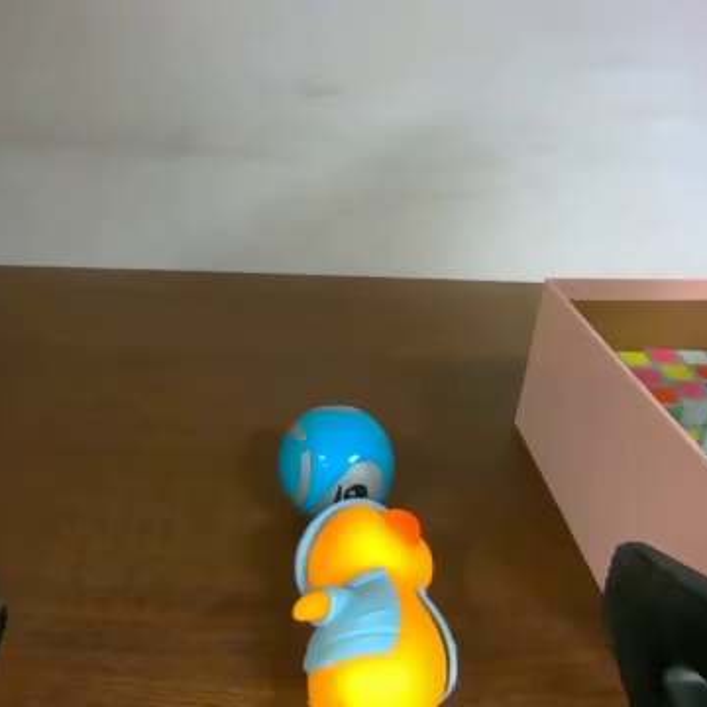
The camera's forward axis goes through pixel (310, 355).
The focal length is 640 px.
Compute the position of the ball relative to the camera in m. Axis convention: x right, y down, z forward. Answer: [0.013, 0.050, 0.313]
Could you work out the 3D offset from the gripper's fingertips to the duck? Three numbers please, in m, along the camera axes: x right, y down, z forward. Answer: [0.022, 0.061, 0.138]
